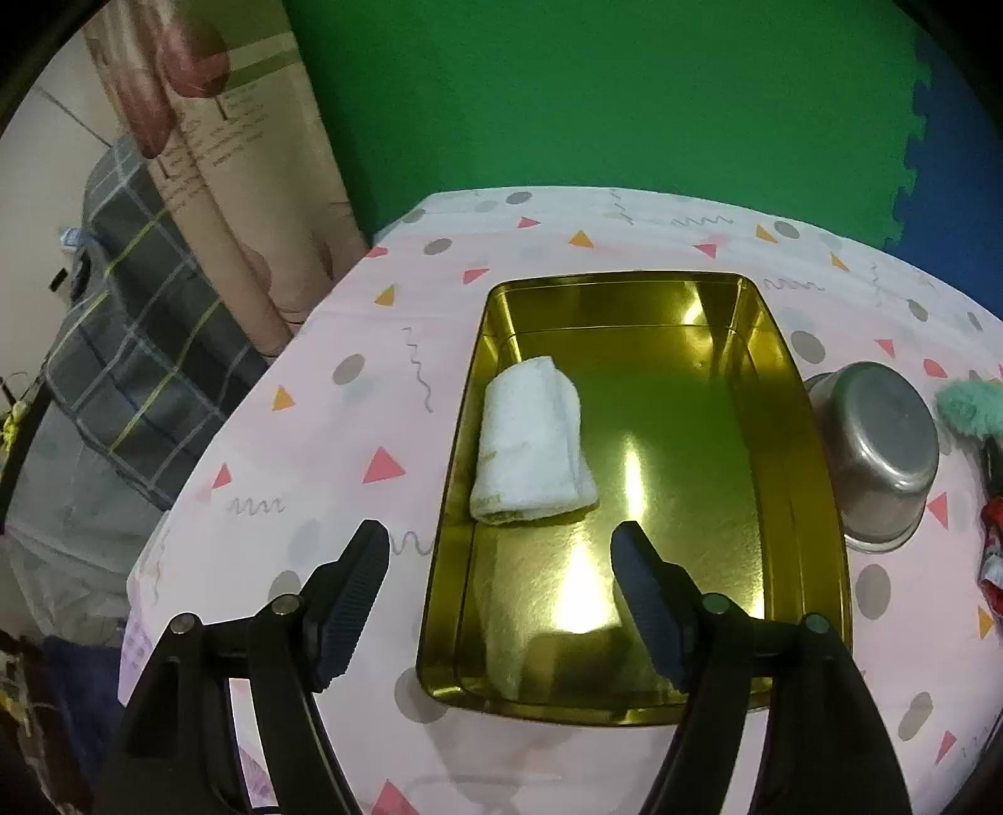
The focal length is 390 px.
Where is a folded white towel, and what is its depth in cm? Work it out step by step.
Location: (530, 442)
Edge pixels: (508, 368), (537, 520)
Size in the image = √((537 − 508)² + (520 − 368)²) = 155 px
Actual size ≈ 8.1 cm
Depth = focal length × actual size / size in the image = 390 × 8.1 / 155 = 20.4 cm
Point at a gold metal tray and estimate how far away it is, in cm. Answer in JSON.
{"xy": [809, 502], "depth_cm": 13.7}
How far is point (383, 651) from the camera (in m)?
0.174
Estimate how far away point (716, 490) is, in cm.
18.2
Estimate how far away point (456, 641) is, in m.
0.163
